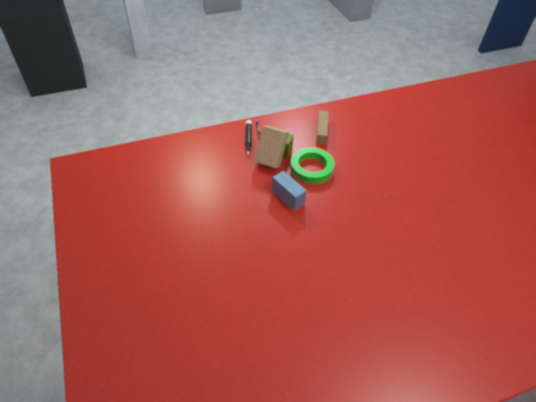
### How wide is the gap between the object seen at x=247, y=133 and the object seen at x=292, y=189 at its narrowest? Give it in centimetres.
~13.5 centimetres

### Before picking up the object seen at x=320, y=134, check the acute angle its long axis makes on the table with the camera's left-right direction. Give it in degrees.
~83 deg

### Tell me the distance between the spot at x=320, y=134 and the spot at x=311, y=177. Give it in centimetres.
~16.3 centimetres

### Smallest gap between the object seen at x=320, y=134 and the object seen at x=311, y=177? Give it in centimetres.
~4.6 centimetres

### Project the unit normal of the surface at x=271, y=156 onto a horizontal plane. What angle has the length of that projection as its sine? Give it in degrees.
~55 deg

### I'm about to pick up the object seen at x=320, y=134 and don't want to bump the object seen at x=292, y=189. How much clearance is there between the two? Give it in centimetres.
~19.0 centimetres

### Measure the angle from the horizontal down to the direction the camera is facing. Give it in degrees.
~49 deg

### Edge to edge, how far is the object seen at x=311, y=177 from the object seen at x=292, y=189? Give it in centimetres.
~4.4 centimetres

